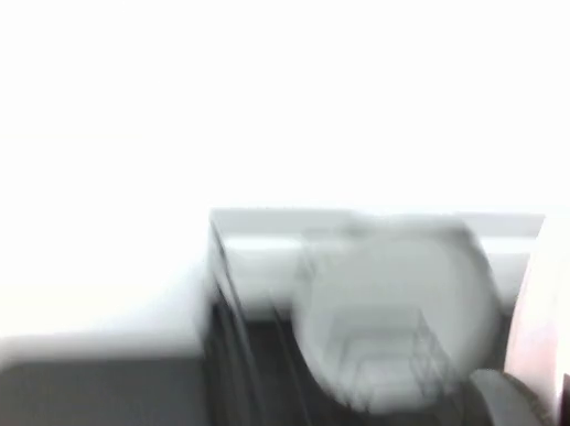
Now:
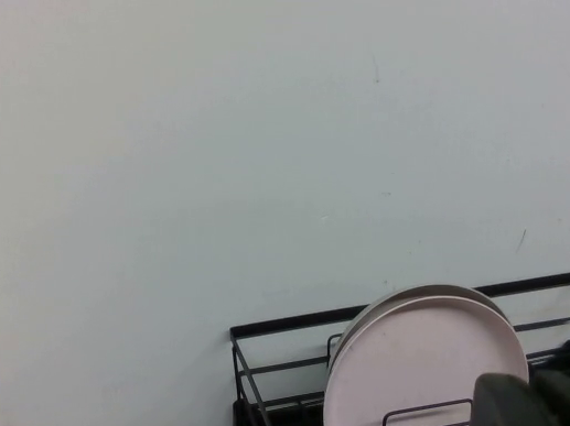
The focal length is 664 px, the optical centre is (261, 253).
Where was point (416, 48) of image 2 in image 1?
out of view
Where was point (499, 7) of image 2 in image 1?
out of view
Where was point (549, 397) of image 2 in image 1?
on the gripper
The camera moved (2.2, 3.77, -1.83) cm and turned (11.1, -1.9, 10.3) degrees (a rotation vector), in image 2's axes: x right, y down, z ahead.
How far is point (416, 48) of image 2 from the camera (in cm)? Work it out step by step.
Match in image 1: out of view, so can't triangulate
Estimated depth: about 61.6 cm
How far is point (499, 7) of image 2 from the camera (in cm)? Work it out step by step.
Match in image 1: out of view, so can't triangulate
Estimated depth: about 61.7 cm
